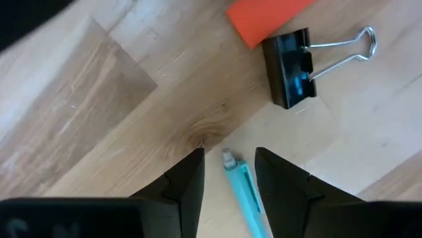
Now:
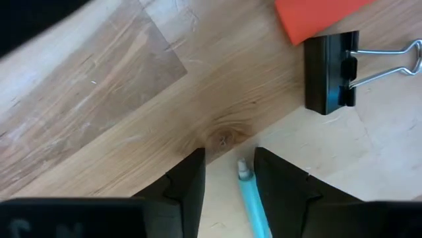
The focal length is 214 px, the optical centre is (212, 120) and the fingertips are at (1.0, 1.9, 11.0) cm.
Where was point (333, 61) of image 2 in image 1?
[289, 58]
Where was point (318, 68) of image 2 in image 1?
[277, 66]
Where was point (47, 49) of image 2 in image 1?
[27, 82]
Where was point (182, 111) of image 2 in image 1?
[158, 122]
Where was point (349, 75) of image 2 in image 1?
[307, 69]
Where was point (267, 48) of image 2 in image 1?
[228, 53]
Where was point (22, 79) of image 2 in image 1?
[8, 112]
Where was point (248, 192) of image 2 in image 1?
[236, 181]
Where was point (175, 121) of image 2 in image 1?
[153, 132]
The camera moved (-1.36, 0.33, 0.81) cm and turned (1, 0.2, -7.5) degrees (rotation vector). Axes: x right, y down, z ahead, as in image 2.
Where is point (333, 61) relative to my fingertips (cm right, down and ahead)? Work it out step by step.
In image 1: (289, 58)
Lens distortion: small
With the camera's turn undone = (289, 58) rotated by (-1, -0.2, 7.5) degrees = (295, 73)
Parallax in x = 295 - 333 = -38 px
Pixels from centre = 295 - 212 = 83 px
Depth = (focal length * move right - pixels from centre * move ahead) / parallax = (214 * (-1.36) - 83 * 0.81) / (-38) = (-291.04 - 67.23) / (-38) = -358.27 / (-38) = 9.4 cm
Right of the camera = (x - centre x) * depth / focal length = (333 - 212) * 9.4 / 214 = 5.3 cm
Down from the camera = (y - centre y) * depth / focal length = (61 - 120) * 9.4 / 214 = -2.6 cm
From the fingertips = (right, down, depth) - fingertips = (5.3, -2.6, 9.4) - (1.0, 1.9, 11.0) = (4.3, -4.5, -1.6) cm
Between the fingers? no
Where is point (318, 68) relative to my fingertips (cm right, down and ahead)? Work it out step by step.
In image 1: (277, 66)
Lens distortion: small
With the camera's turn undone = (277, 66) rotated by (-1, -0.2, 7.5) degrees = (282, 79)
Parallax in x = 282 - 318 = -36 px
Pixels from centre = 282 - 212 = 70 px
Depth = (focal length * move right - pixels from centre * move ahead) / parallax = (214 * (-1.36) - 70 * 0.81) / (-36) = (-291.04 - 56.7) / (-36) = -347.74 / (-36) = 9.7 cm
Right of the camera = (x - centre x) * depth / focal length = (318 - 212) * 9.7 / 214 = 4.8 cm
Down from the camera = (y - centre y) * depth / focal length = (68 - 120) * 9.7 / 214 = -2.4 cm
From the fingertips = (right, down, depth) - fingertips = (4.8, -2.4, 9.7) - (1.0, 1.9, 11.0) = (3.8, -4.3, -1.3) cm
Between the fingers? no
